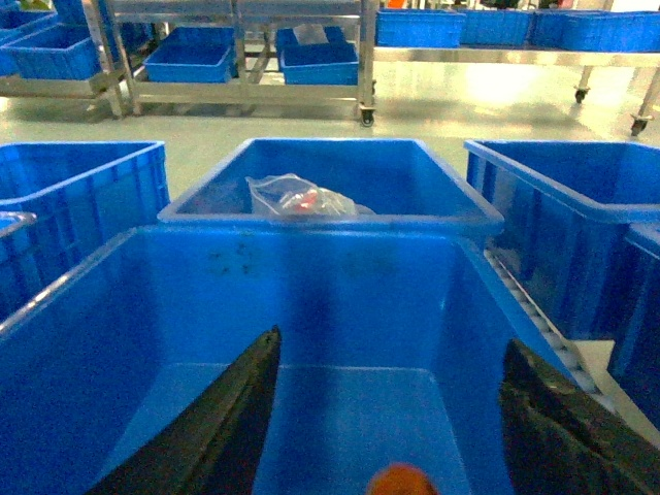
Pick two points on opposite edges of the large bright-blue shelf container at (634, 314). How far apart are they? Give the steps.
Physical span ≈ 17.8 cm
Endpoints: (634, 226), (634, 401)
Span in the image = 401 − 226 = 175 px
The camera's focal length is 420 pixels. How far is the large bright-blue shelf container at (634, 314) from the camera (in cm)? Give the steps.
Depth = focal length × physical span / span in the image = 420 × 17.8 / 175 = 42.7 cm
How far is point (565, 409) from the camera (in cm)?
7.5
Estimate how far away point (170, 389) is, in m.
0.417
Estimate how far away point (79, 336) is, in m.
0.305
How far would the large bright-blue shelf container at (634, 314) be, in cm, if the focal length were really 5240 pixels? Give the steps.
Depth = focal length × physical span / span in the image = 5240 × 17.8 / 175 = 533.0 cm
